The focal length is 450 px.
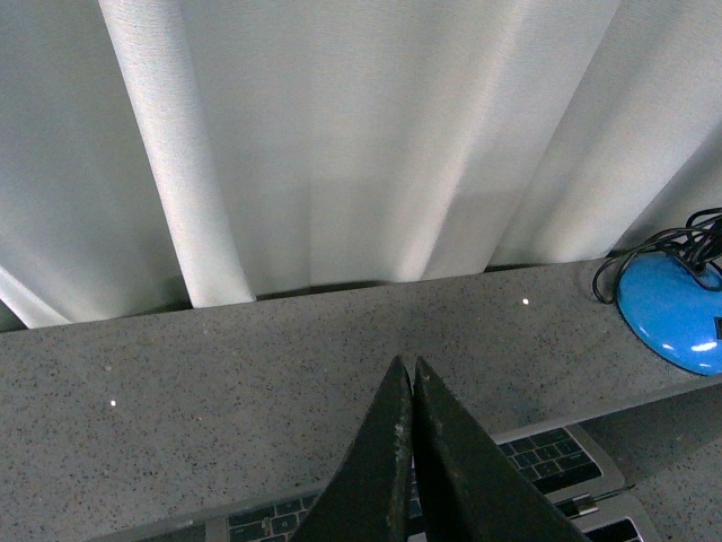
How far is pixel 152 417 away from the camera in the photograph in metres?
0.34

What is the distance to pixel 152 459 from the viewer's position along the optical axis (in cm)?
32.0

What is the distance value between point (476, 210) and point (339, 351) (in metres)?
0.17

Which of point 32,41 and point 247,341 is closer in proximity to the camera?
point 32,41

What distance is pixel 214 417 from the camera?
0.34m

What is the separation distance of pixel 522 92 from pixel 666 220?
318 mm

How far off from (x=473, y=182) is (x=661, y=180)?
0.17 meters

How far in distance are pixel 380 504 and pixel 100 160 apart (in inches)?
12.29

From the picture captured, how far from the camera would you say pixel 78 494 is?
0.30 m

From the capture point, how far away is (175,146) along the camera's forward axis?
242 millimetres

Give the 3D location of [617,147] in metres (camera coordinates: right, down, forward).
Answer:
(0.213, -0.108, 0.370)

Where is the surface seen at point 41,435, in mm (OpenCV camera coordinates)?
(-231, 114, 322)

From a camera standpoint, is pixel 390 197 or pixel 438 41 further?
pixel 390 197

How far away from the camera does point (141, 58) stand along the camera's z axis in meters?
0.20

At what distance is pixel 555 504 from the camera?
325mm

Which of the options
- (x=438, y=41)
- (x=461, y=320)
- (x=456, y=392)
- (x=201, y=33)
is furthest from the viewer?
(x=461, y=320)

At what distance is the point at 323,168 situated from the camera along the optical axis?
337mm
